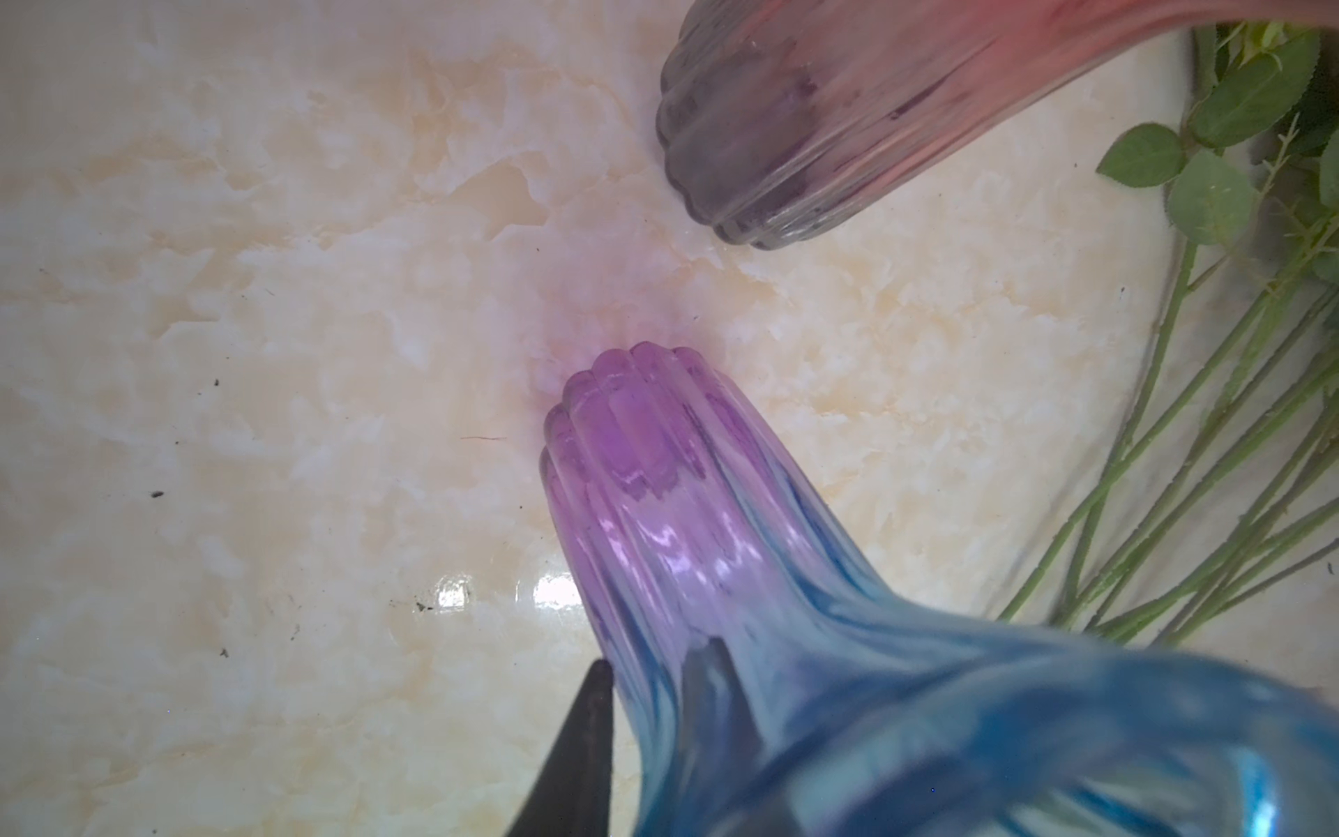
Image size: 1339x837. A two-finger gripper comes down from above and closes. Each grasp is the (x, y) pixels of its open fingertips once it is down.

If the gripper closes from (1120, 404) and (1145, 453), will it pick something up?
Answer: Yes

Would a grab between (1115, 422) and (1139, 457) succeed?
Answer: Yes

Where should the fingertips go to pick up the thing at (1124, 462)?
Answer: [[1108, 407], [1142, 474]]

